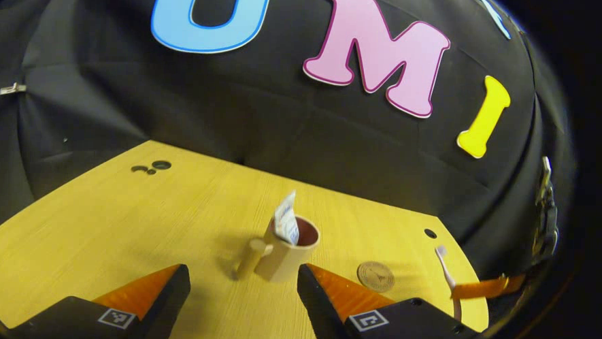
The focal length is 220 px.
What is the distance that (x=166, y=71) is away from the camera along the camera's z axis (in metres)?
0.43

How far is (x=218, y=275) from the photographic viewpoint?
26.9 centimetres

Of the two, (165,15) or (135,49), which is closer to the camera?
(165,15)

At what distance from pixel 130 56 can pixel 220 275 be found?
63.4 cm

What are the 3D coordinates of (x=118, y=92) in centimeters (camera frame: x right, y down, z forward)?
(-50.5, -26.8, 42.8)

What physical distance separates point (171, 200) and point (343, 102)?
457 mm

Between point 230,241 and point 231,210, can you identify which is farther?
point 231,210

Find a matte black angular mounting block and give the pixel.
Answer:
(81, 334)

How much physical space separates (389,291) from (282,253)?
10.12 inches

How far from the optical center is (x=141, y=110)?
487mm

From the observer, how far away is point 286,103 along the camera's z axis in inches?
19.74

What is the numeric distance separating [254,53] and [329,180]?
1.418 ft

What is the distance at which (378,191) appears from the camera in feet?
2.13

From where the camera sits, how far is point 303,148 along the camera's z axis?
0.58 meters

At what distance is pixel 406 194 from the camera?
25.49 inches

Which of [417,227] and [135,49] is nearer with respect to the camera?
[135,49]

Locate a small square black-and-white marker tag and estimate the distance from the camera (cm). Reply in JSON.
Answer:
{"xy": [115, 318], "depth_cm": 4.3}

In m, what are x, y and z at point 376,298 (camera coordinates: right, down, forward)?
(0.047, 0.078, 0.096)

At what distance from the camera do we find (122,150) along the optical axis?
527mm
